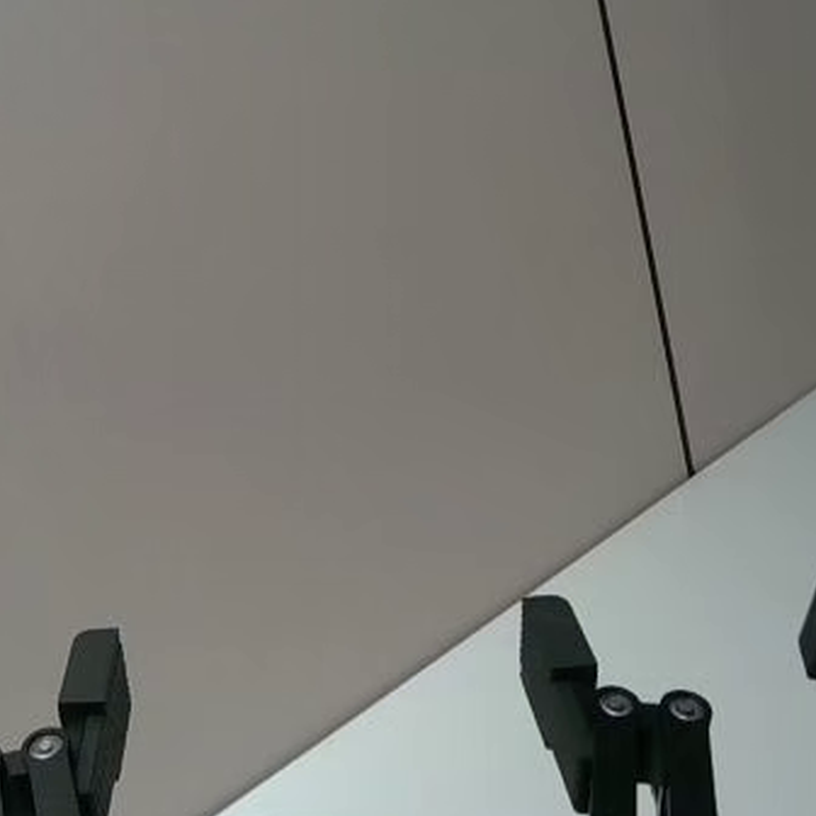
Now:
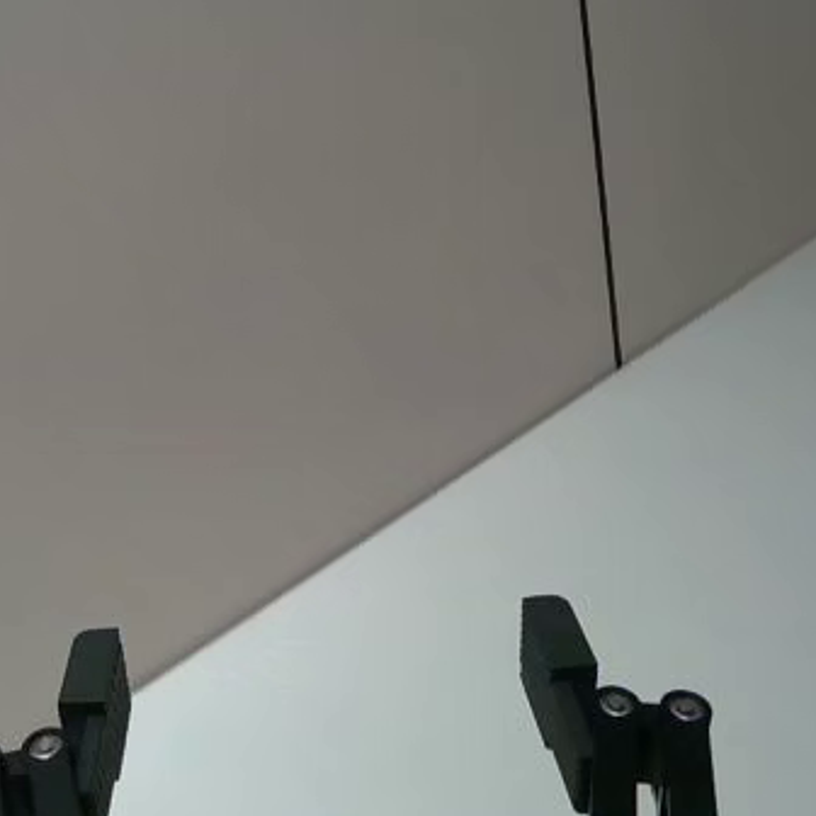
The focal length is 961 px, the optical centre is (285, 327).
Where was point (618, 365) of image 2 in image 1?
[690, 474]
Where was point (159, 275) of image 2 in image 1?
[228, 400]
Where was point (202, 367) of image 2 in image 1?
[272, 487]
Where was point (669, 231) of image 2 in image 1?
[730, 337]
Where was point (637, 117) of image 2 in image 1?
[688, 228]
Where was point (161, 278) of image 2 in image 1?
[230, 403]
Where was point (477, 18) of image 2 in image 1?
[522, 145]
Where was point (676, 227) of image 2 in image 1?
[737, 332]
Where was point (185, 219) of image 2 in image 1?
[251, 347]
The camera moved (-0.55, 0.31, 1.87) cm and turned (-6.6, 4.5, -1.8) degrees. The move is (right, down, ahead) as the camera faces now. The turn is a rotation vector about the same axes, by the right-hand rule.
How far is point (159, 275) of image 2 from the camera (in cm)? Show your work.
Same point in image 1: (228, 400)
Lens distortion: small
Without the rotation = (228, 400) rotated by (6.6, -4.5, 1.8) degrees = (151, 286)
Shift in y = 286 - 275 = 11 px
Pixels from centre = 286 - 327 = -41 px
Depth = (focal length * move down - pixels from centre * move ahead) / shift = (961 * 0.31 - (-41) * 1.87) / 11 = (297.91 - (-76.67)) / 11 = 374.58 / 11 = 34.1 cm
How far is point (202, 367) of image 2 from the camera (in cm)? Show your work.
Same point in image 1: (272, 487)
Lens distortion: small
Without the rotation = (272, 487) rotated by (6.6, -4.5, 1.8) degrees = (194, 374)
Shift in x = 194 - 202 = -8 px, too small to triangulate
Estimated depth ~ 36.0 cm
